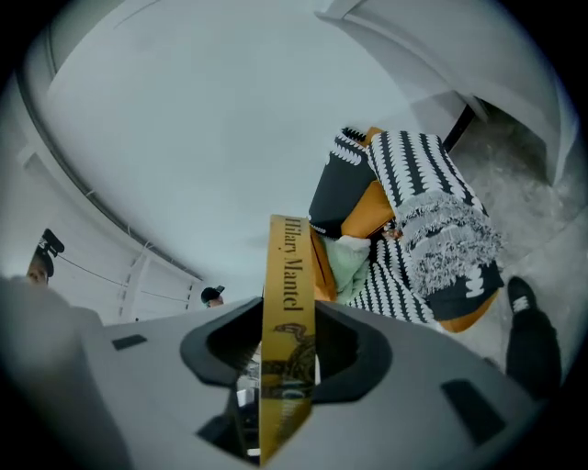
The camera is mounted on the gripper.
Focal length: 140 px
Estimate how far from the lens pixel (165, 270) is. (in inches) Looks like 83.8 inches.
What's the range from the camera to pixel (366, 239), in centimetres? Approximately 60.4 centimetres.
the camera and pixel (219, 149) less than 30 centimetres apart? No
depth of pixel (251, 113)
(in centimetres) It's roughly 42.4 centimetres from the lens.
